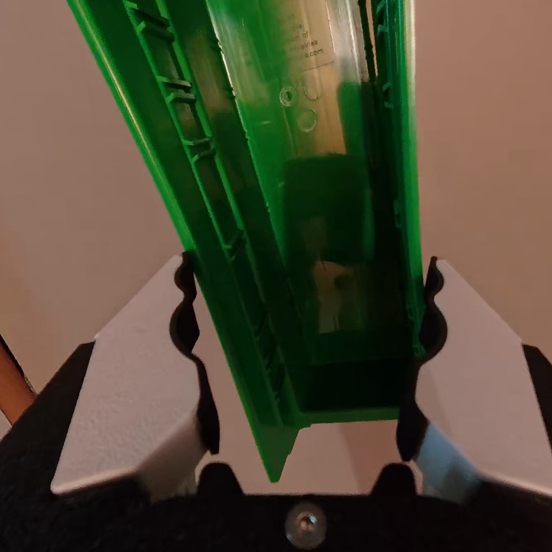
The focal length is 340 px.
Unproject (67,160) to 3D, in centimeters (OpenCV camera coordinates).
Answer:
(-13.3, -7.3, 24.2)

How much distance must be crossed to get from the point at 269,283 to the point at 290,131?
0.280 feet

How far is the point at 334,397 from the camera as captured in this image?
0.224 meters

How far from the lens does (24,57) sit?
21.8cm

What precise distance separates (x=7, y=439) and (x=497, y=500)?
0.089 meters

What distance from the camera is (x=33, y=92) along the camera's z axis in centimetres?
22.6

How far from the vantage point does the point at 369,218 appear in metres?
0.199

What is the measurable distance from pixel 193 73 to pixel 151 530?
6.67 inches

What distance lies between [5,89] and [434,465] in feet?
0.956

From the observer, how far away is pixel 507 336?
3.29 inches

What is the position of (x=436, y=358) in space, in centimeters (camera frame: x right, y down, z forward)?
(4.0, 2.0, 7.9)

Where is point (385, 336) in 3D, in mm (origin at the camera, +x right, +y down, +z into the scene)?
(77, 42, 226)

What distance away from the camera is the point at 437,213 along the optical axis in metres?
0.221

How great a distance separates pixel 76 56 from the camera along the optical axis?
0.701 ft

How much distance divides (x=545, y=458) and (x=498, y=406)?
1.2cm

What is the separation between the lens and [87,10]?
115 millimetres

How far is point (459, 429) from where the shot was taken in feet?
0.206

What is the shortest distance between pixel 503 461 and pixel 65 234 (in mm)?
290
